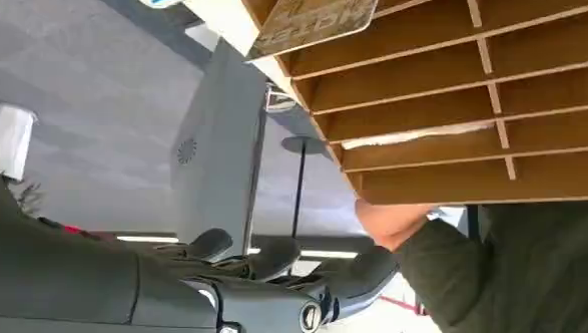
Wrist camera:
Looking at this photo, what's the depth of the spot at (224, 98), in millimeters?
Roughly 1436 millimeters
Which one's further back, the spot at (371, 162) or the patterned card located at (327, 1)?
The spot at (371, 162)
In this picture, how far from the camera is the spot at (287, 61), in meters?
Roughly 0.238 meters
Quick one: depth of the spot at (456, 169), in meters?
Roughly 0.280 meters
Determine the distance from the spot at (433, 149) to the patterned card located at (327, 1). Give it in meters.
Roughly 0.127 meters
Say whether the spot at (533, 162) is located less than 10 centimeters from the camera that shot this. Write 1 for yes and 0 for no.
0
